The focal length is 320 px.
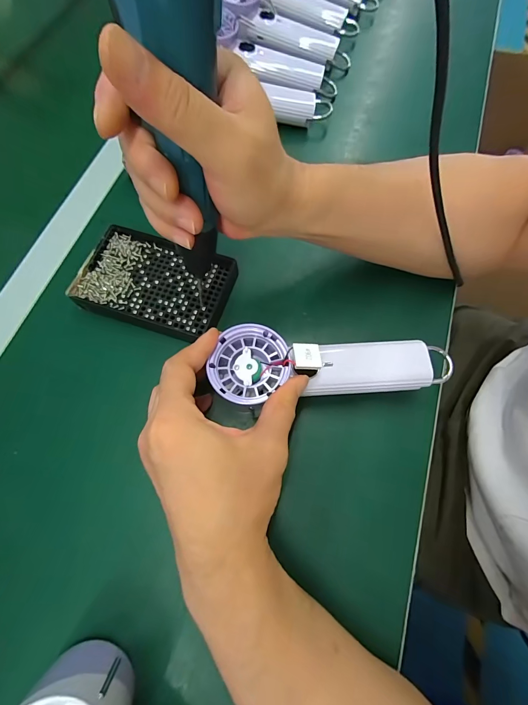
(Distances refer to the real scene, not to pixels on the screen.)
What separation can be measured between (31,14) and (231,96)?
1.35 metres

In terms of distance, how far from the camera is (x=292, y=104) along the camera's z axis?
386 mm

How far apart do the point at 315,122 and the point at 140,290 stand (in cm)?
30.9

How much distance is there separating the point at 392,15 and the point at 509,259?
19.31 inches

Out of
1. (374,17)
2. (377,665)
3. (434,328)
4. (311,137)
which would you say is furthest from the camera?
(374,17)

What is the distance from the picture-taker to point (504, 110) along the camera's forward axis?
3.721ft

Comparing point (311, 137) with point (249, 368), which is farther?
point (311, 137)

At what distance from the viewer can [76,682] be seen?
18.0 cm

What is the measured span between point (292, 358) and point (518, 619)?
400 millimetres

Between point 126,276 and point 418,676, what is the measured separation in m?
1.09

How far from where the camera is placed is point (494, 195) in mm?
254

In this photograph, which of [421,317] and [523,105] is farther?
[523,105]

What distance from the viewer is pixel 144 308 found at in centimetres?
30.2

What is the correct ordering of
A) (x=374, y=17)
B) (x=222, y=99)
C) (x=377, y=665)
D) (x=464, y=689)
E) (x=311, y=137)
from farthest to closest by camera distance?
(x=464, y=689)
(x=374, y=17)
(x=311, y=137)
(x=377, y=665)
(x=222, y=99)

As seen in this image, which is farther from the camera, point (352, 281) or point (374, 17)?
point (374, 17)

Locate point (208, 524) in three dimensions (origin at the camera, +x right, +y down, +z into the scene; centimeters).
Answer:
(-2.9, 9.2, 17.2)

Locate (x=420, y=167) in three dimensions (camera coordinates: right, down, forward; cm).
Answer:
(12.6, -14.8, 25.7)

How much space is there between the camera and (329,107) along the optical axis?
40.1cm

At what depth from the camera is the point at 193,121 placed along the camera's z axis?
0.14m

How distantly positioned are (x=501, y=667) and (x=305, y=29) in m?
1.36

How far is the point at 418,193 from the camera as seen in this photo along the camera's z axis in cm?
23.9

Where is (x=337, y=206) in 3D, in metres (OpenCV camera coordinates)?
(0.051, -0.101, 0.222)

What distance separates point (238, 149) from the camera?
155 mm
